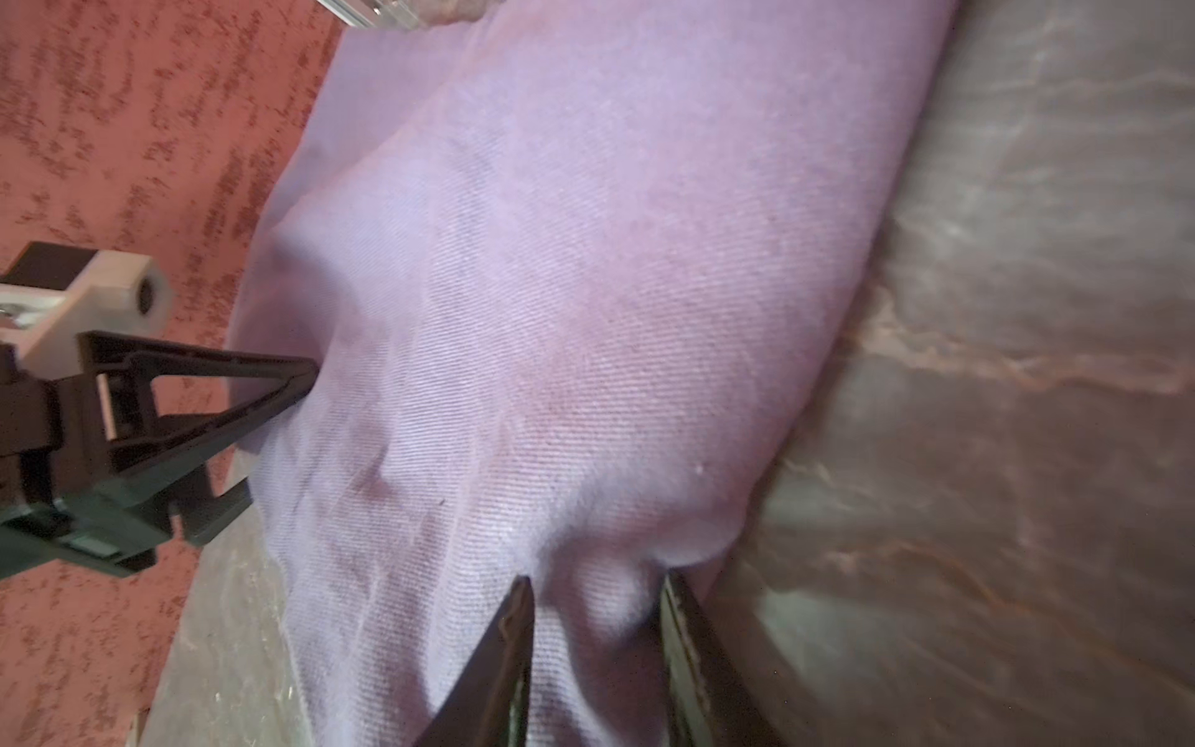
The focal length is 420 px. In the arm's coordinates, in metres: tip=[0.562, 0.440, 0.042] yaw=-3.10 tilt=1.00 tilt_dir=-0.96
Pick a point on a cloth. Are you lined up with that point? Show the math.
Cloth: pixel (574, 211)
Spot straight below the gripper: (592, 606)
Gap right in the image ≈ 0.004 m
Gap up in the image ≈ 0.090 m
Image right, in the arm's axes = (cos(yaw), sin(yaw)) = (cos(-3.10), sin(-3.10)) = (-0.999, -0.042)
Image up, in the arm's axes = (-sin(yaw), cos(yaw)) = (0.042, -0.999)
Move = gap right × image right + gap up × image up = 0.004 × (-0.999, -0.042) + 0.090 × (0.042, -0.999) = (0.000, -0.090) m
Goal = tip + move = (0.562, 0.440) + (0.000, -0.090) = (0.562, 0.350) m
Length of the move = √(0.000² + (-0.090)²) = 0.090 m
Lined up (within 0.02 m)? 0.090 ≥ 0.02, so no
